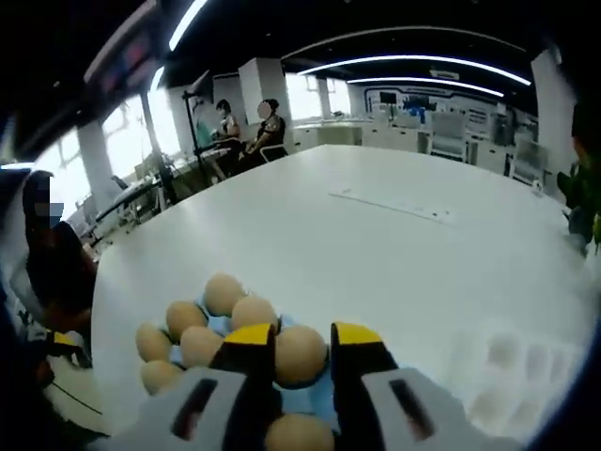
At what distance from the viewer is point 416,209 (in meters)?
0.343

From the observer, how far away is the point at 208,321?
15.2 cm

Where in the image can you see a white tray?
(512, 366)

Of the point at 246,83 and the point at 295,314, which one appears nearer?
the point at 295,314

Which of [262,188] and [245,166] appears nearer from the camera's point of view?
[262,188]

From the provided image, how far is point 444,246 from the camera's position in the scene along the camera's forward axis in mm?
244

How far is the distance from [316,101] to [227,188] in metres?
6.352

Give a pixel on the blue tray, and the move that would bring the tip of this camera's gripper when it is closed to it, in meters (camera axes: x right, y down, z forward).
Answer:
(305,399), offset (-0.010, 0.050, -0.036)

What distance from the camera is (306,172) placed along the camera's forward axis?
0.619 meters

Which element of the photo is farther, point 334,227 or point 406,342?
point 334,227

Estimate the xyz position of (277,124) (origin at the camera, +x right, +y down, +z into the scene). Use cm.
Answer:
(-29.5, -123.5, 200.4)

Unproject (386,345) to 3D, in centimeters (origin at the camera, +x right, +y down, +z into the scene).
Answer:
(7.7, 10.5, 15.1)

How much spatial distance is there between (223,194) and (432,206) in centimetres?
56.6

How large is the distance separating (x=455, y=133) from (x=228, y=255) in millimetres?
2515

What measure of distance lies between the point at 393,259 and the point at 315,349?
0.589 ft

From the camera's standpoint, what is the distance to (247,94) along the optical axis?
3567 millimetres

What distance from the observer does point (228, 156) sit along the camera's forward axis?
2.243 meters

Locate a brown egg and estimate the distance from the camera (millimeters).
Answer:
[300,355], 107 millimeters

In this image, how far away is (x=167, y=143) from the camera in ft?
10.640

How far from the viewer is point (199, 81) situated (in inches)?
46.15
